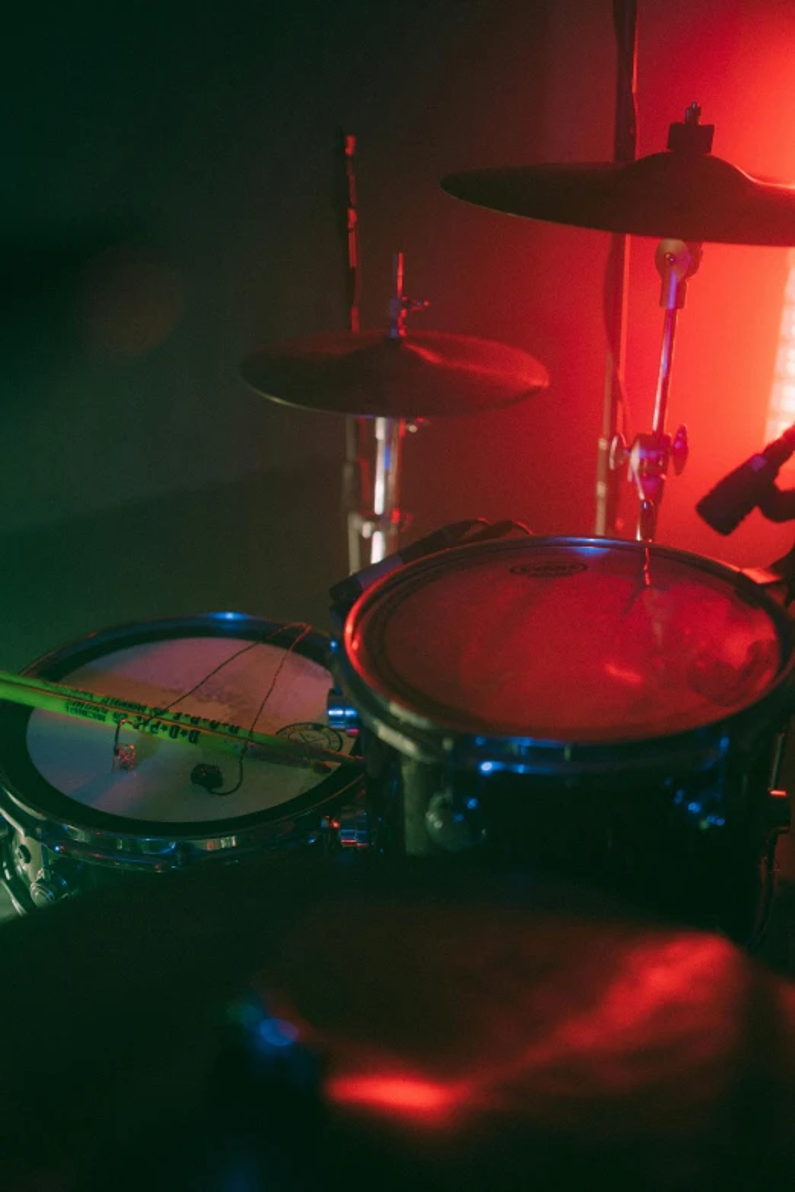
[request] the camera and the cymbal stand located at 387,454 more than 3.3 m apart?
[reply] No.
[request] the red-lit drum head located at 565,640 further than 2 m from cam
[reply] No.
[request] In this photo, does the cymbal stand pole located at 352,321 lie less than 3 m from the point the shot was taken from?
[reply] Yes.
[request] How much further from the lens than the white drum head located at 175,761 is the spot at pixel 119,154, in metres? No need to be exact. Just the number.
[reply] 0.4
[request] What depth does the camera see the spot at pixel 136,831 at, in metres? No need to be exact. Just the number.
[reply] 1.0
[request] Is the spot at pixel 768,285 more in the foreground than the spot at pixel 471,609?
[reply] No.
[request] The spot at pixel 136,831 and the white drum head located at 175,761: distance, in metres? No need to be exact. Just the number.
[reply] 0.1
